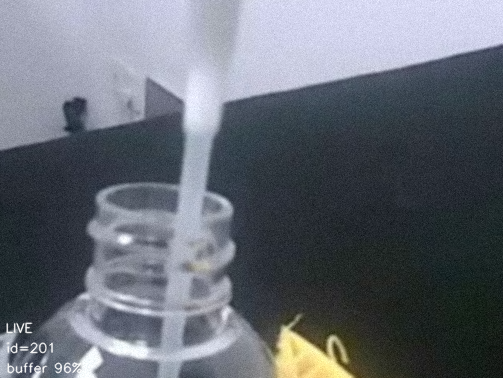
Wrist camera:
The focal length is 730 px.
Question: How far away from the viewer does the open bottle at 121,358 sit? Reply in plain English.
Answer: The distance from the camera to the open bottle at 121,358 comes out to 98 millimetres.

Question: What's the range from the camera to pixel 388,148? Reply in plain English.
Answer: Pixel 388,148 sits 578 millimetres from the camera.

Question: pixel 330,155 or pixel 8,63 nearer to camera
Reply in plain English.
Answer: Looking at pixel 330,155 and pixel 8,63, the camera sits closer to pixel 330,155.

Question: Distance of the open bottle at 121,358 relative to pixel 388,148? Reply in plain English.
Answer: The Euclidean distance from pixel 388,148 to the open bottle at 121,358 measures 497 millimetres.

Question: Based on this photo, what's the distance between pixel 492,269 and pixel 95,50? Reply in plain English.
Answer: Pixel 95,50 lies at a distance from pixel 492,269 of about 1315 millimetres.

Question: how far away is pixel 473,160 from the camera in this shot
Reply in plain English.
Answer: Pixel 473,160 has a depth from the camera of 562 millimetres.

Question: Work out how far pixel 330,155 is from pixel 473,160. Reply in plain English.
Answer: The actual distance between pixel 330,155 and pixel 473,160 is close to 99 millimetres.

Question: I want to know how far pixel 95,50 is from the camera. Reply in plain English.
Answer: The depth at pixel 95,50 is 1605 millimetres.

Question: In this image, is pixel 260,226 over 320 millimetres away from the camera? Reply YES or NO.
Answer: YES

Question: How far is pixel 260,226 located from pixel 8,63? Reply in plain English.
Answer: Between pixel 260,226 and pixel 8,63, the distance is 1246 millimetres.

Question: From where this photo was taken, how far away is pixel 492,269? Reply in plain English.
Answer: From the viewpoint of this photo, pixel 492,269 is 428 millimetres away.

